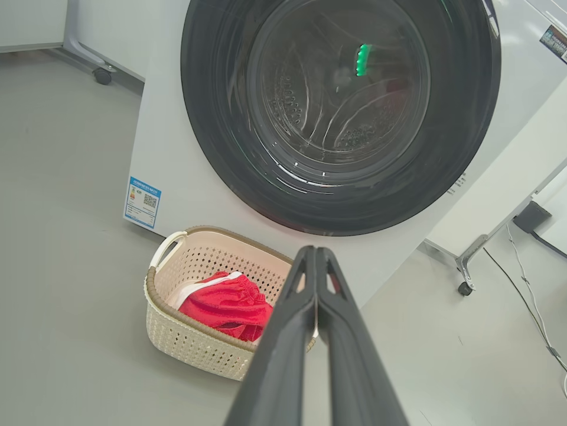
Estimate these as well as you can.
- What's the depth of point [489, 103] in this frame?
- 36.7 centimetres.
- Give a pixel on the washing machine door, and its distance along the optical axis in centimetres. Write "missing" for anything that's not in the picture.
- [220, 136], 48.0 centimetres
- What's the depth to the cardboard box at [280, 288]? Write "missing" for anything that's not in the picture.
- missing
